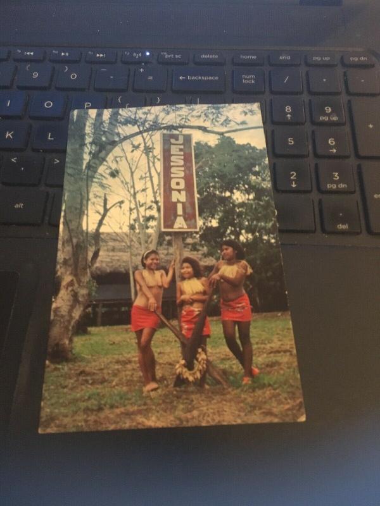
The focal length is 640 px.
**Before I do anything, I need to know how wide the vintage postcard at (169, 276) is.**
0.093 m

**In this picture, how far from the camera is the black keyboard key at (199, 80)?**
0.305 m

**Estimate the camera's range to the vintage postcard at (169, 276).**
0.264 m

